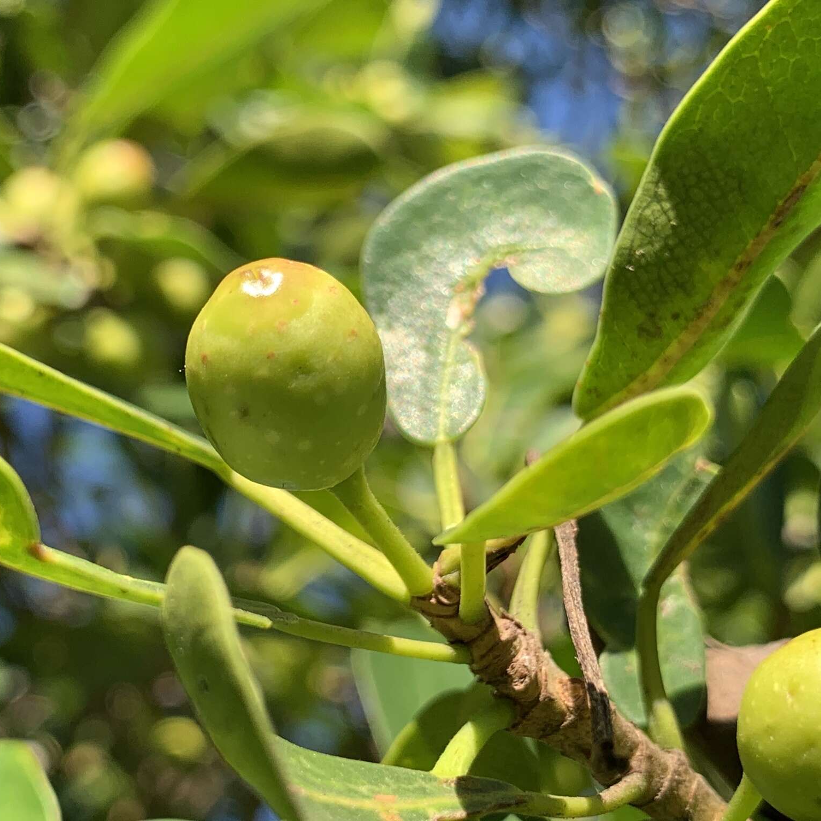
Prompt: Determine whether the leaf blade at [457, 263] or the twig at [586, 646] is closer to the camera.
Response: twig

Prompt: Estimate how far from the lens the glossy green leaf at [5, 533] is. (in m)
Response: 0.116

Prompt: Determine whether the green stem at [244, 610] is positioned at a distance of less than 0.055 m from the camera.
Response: No.

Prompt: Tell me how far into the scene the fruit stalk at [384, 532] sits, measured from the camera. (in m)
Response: 0.115

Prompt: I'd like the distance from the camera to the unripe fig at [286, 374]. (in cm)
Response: 10.2

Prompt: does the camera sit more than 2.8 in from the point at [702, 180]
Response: Yes.

